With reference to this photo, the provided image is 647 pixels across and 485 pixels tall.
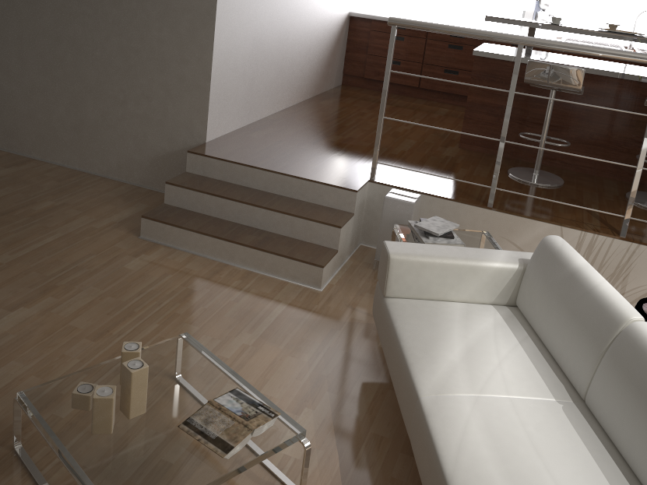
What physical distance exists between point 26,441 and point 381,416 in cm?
138

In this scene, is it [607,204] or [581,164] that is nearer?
[607,204]

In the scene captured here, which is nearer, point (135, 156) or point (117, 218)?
point (117, 218)

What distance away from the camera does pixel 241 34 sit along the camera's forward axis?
189 inches

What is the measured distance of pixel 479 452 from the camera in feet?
7.42

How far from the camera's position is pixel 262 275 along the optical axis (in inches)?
158

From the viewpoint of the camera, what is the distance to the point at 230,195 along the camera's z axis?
14.0ft

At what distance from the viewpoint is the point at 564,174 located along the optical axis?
5.07 meters

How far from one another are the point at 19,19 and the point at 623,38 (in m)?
4.40

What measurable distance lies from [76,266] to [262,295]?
1051 mm

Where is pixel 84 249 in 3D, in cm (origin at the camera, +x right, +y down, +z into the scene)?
(-140, 4, 403)

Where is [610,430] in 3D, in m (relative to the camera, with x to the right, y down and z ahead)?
(0.94, 0.60, 2.39)

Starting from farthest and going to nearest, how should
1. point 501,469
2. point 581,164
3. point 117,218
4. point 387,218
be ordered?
point 581,164 → point 117,218 → point 387,218 → point 501,469

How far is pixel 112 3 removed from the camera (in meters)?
4.61

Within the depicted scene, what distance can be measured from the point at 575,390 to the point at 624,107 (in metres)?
3.00

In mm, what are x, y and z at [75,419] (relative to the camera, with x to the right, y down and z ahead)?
(-825, 578, 2373)

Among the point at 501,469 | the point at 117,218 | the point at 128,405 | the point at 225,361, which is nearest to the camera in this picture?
the point at 501,469

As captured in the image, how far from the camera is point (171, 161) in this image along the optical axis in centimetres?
489

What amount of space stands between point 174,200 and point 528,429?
8.93 ft

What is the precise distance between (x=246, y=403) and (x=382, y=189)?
2.20 m

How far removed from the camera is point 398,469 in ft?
8.99

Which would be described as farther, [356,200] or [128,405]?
[356,200]

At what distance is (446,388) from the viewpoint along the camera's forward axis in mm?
2549
